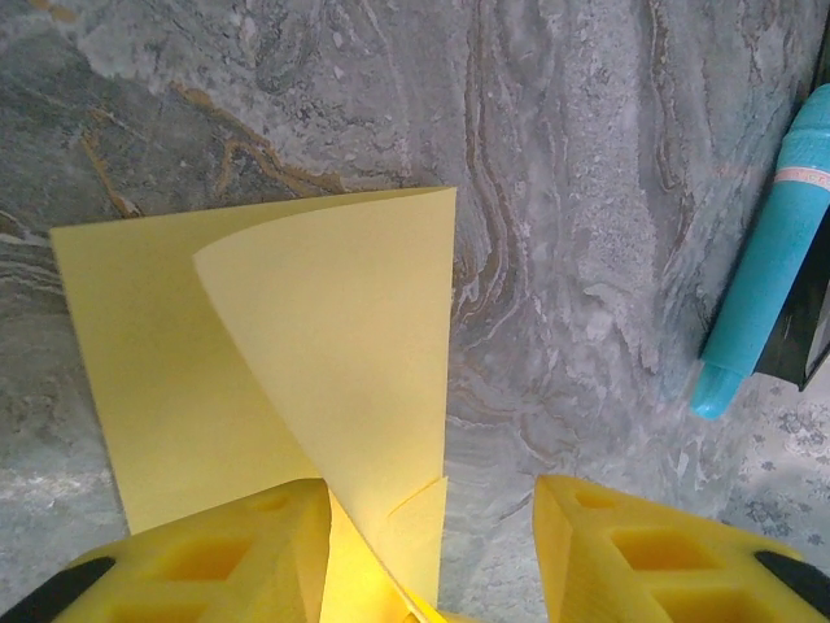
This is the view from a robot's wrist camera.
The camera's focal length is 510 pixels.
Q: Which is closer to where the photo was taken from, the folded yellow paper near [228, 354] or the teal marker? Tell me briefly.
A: The folded yellow paper is closest.
